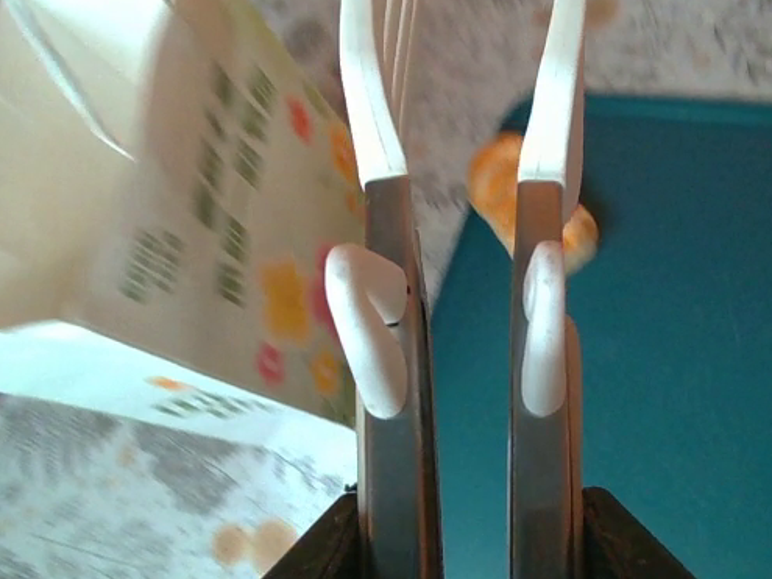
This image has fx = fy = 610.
Prompt: Which is closer to the robot gripper's fingertips: the paper bag @ (158, 181), or the yellow-orange pastry @ (495, 163)?
Response: The paper bag

Prompt: What camera-frame translation would place the yellow-orange pastry @ (495, 163) exactly where the teal tray @ (719, 301) is (left/right, up/down, forward/back)? [mm]
Response: Right: 140 millimeters, down: 99 millimeters and back: 44 millimeters

